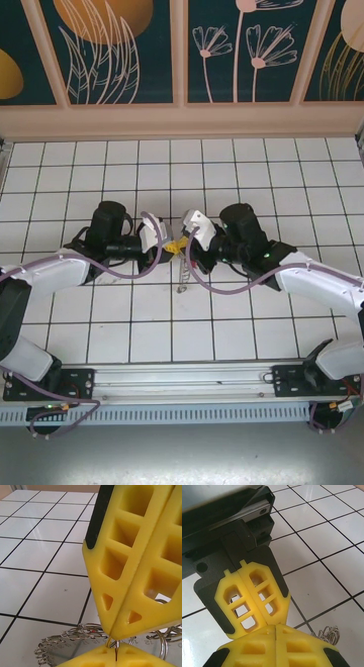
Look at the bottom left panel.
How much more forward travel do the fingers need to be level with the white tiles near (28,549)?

The white tiles near (28,549) lies ahead of the gripper tips, along the gripper axis, by 302 millimeters.

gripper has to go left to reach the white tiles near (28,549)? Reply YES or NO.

YES

